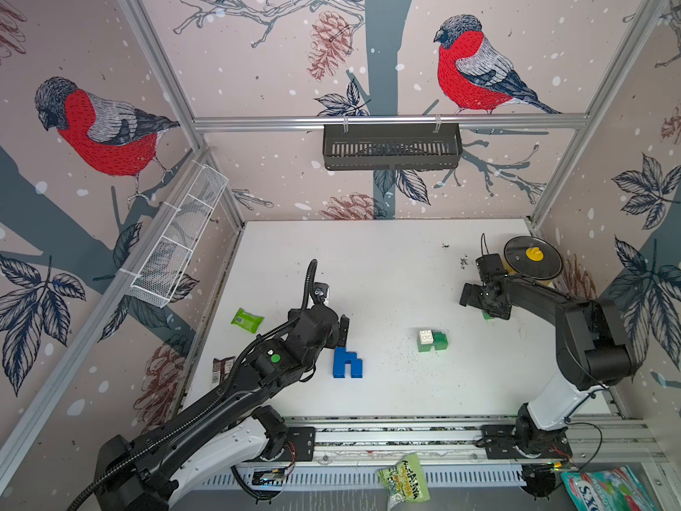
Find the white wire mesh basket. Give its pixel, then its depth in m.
(155, 284), 0.729 m
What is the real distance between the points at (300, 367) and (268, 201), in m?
0.814
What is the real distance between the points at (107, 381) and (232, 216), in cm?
67.9
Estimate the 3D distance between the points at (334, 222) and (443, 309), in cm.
55.3
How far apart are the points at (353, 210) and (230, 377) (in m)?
0.842
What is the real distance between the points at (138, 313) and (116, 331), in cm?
7.0
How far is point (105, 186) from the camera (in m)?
0.683
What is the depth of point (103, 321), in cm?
58.7
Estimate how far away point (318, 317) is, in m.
0.569
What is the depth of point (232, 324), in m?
0.952
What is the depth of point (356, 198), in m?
1.206
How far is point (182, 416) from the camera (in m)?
0.453
